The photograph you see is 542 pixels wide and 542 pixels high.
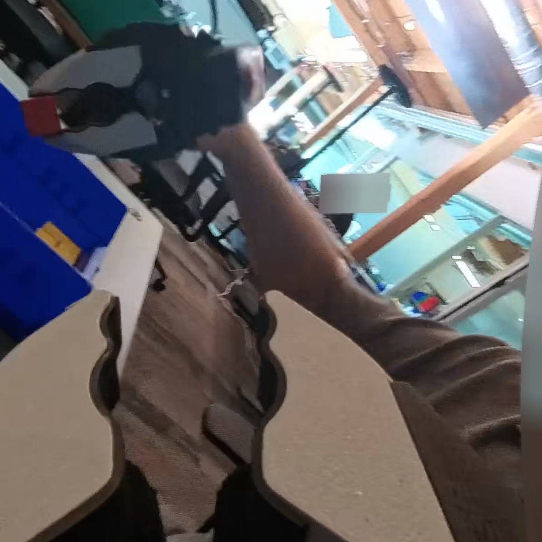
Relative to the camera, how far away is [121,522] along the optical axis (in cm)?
6.7

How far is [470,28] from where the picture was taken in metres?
4.343

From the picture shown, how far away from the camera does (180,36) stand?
362 mm

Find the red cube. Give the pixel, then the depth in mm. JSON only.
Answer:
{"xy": [40, 115], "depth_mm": 348}

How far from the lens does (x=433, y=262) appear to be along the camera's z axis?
5.317 m

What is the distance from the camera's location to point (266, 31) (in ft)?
9.920

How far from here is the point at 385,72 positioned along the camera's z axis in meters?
3.913

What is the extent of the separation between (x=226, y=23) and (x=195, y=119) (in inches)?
169.68

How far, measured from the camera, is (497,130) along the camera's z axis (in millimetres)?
4979

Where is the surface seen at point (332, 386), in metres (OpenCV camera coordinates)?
(0.011, 0.023, 0.093)

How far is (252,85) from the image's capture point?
0.324 m

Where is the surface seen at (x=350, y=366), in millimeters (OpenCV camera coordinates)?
(15, 21, 99)
